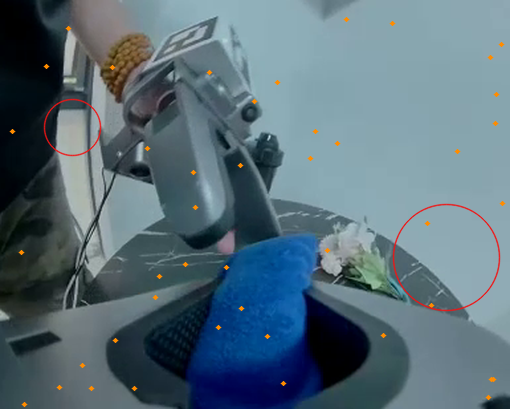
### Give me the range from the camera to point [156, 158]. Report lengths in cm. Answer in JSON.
{"result_cm": 10.2}

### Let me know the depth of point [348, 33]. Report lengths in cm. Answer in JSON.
{"result_cm": 79.1}

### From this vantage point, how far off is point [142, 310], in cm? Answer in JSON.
{"result_cm": 7.1}

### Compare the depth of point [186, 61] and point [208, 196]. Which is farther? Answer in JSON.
{"result": "point [186, 61]"}

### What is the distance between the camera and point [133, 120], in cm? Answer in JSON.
{"result_cm": 12.8}

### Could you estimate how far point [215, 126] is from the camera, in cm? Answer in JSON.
{"result_cm": 14.0}

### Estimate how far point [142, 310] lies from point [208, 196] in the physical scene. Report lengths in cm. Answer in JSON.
{"result_cm": 5.6}

